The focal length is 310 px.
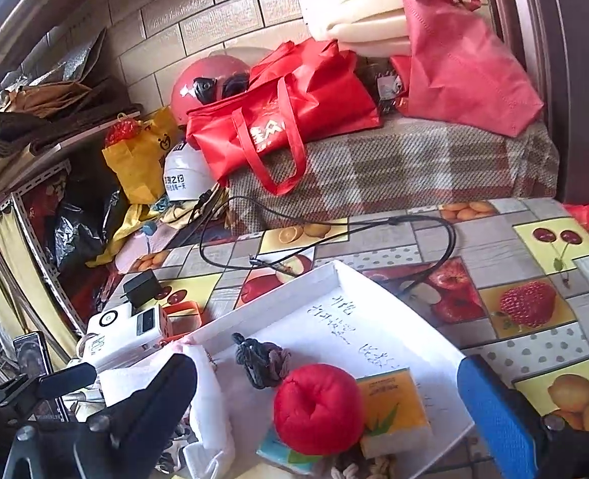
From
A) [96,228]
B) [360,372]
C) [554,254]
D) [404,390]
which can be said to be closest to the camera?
[404,390]

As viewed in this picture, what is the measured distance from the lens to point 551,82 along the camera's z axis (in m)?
0.438

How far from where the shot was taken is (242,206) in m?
0.725

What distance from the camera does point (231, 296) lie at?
45.6 cm

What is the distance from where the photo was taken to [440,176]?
568 millimetres

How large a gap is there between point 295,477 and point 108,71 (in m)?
1.298

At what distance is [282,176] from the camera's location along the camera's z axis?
64.5 centimetres

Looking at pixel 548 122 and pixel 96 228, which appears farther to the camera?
pixel 96 228

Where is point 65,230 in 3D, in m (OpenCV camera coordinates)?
(-0.764, -0.049, 0.833)

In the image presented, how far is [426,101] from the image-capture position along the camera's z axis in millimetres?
534

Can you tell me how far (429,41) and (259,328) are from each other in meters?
0.563

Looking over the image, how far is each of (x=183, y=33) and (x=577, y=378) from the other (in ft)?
3.976

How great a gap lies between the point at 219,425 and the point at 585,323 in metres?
0.390

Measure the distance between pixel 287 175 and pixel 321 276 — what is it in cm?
31.5

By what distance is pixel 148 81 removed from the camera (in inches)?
35.99

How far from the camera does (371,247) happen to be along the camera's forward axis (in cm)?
47.0

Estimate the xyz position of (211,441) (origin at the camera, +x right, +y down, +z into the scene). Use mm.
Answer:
(-74, 164, 213)

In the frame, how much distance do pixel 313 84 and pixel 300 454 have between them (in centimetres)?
57.6

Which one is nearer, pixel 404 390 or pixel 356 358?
pixel 404 390

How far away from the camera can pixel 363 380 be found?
0.796 ft

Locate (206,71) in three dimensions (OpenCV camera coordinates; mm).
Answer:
(-233, -430, 695)

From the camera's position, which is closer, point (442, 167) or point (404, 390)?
point (404, 390)

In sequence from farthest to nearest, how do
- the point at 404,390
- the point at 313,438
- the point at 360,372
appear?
the point at 360,372 → the point at 404,390 → the point at 313,438
